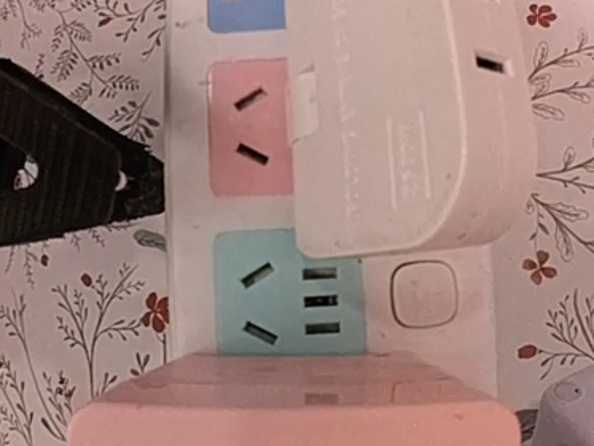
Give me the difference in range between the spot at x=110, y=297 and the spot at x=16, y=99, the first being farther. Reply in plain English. Taking the spot at x=16, y=99 as the reference, the spot at x=110, y=297 is farther away by 18.2cm.
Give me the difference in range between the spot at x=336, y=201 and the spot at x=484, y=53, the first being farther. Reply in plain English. Taking the spot at x=484, y=53 as the reference, the spot at x=336, y=201 is farther away by 2.7cm.
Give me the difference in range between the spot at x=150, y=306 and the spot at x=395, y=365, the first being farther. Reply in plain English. Taking the spot at x=395, y=365 as the reference, the spot at x=150, y=306 is farther away by 16.3cm.
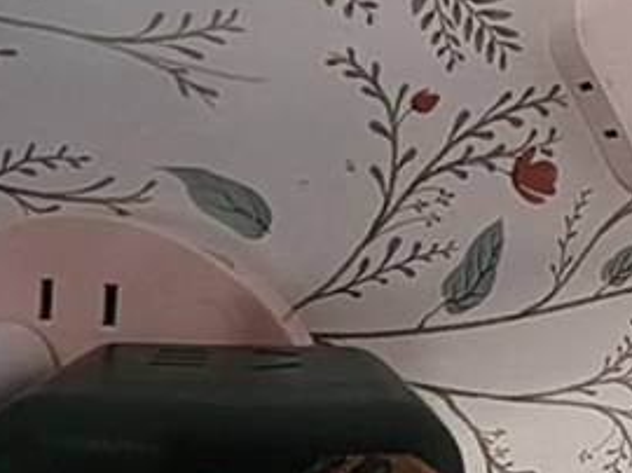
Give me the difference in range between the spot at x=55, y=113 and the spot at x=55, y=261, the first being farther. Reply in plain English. Taking the spot at x=55, y=261 as the reference, the spot at x=55, y=113 is farther away by 2.6cm.
